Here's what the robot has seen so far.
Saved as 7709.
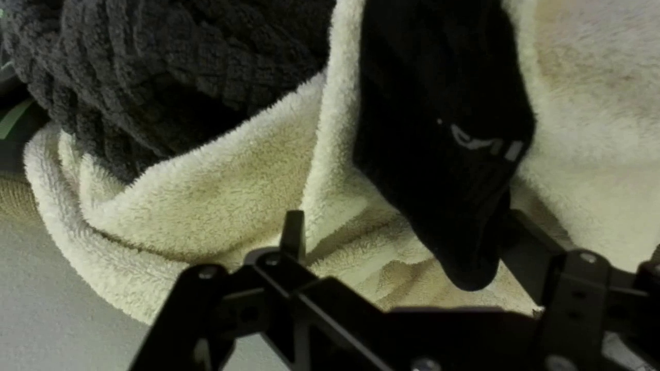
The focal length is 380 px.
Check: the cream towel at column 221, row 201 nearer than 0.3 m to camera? Yes
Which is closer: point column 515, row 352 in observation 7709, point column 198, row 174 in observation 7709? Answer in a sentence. Of point column 515, row 352 in observation 7709 and point column 198, row 174 in observation 7709, the one in front from the camera's view is point column 515, row 352 in observation 7709.
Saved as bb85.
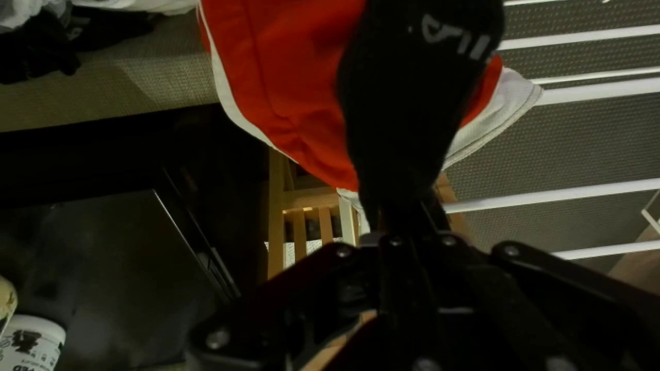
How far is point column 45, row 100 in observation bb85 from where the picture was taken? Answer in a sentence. Point column 45, row 100 in observation bb85 sits 0.608 m from the camera.
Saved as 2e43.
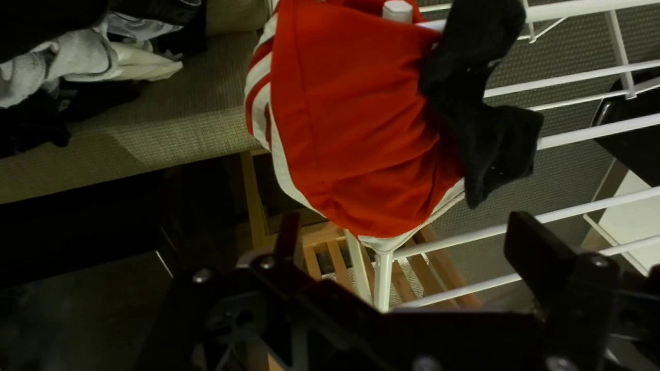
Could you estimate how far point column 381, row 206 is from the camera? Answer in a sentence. From the lens, point column 381, row 206 is about 0.293 m away.
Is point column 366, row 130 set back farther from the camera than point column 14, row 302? No
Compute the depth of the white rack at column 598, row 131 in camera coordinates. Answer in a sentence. The depth of the white rack at column 598, row 131 is 0.331 m.
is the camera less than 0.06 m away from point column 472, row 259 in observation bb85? No
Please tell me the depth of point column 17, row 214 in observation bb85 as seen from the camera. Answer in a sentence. Measured from the camera, point column 17, row 214 in observation bb85 is 0.562 m away.
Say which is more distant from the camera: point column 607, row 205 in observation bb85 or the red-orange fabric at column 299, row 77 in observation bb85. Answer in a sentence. Of point column 607, row 205 in observation bb85 and the red-orange fabric at column 299, row 77 in observation bb85, the camera is farther from point column 607, row 205 in observation bb85.
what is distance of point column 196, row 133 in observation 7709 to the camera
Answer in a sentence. Relative to the camera, point column 196, row 133 in observation 7709 sits at a depth of 0.215 m.
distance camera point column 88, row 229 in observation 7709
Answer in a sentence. Along the camera's viewing axis, point column 88, row 229 in observation 7709 is 0.212 m out.
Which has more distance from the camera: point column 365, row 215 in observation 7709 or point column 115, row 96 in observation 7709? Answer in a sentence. For point column 115, row 96 in observation 7709 versus point column 365, row 215 in observation 7709, the deeper object is point column 365, row 215 in observation 7709.
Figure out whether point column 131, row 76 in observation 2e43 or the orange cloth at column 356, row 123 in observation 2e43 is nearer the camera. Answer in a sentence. Of the two, the orange cloth at column 356, row 123 in observation 2e43 and point column 131, row 76 in observation 2e43, the one nearest the camera is the orange cloth at column 356, row 123 in observation 2e43.
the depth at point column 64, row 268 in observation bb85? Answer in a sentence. The camera sees point column 64, row 268 in observation bb85 at a depth of 0.662 m.
